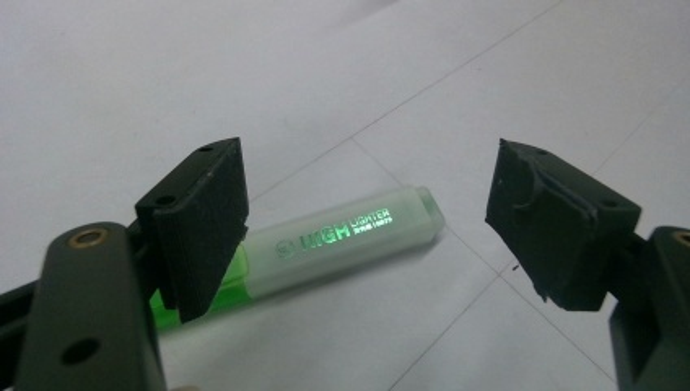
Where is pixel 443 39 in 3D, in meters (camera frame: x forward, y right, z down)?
(0.221, 0.062, -0.098)

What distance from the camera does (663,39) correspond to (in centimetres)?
22.9

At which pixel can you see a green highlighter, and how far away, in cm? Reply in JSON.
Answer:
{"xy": [342, 240], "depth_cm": 13.5}

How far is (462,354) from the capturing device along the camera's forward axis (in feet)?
0.419

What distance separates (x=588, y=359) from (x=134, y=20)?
11.53 inches

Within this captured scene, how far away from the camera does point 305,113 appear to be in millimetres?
185

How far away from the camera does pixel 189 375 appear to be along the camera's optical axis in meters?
0.121

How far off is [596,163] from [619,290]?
0.130 meters

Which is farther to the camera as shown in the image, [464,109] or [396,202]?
[464,109]

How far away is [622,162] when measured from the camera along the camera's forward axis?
6.90 inches

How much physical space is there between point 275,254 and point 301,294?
19mm

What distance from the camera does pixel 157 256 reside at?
0.252ft

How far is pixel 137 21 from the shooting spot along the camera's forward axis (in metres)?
0.219

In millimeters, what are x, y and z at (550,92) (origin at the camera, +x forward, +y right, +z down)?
(200, 117, -59)

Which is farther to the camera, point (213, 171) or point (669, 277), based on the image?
point (213, 171)

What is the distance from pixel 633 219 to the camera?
0.069 metres

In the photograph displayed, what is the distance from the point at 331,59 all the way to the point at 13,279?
0.179 meters

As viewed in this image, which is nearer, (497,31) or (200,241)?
(200,241)
